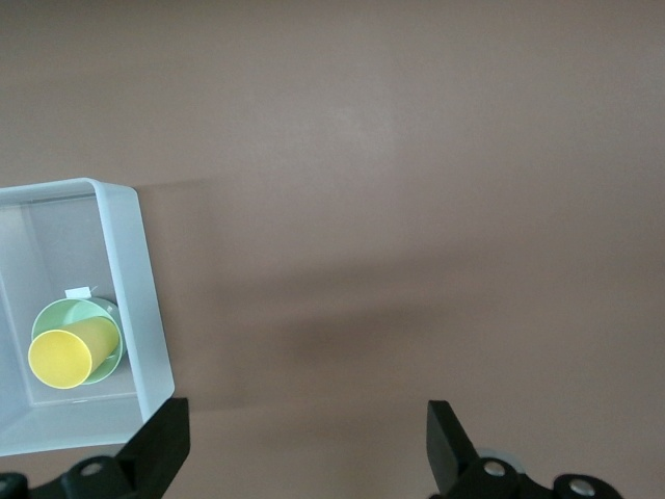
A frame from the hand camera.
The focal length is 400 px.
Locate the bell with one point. I can't answer that: there isn't a bell in the photo.
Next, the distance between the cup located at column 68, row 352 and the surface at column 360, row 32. 52.2cm
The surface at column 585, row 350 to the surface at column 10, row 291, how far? 83.0cm
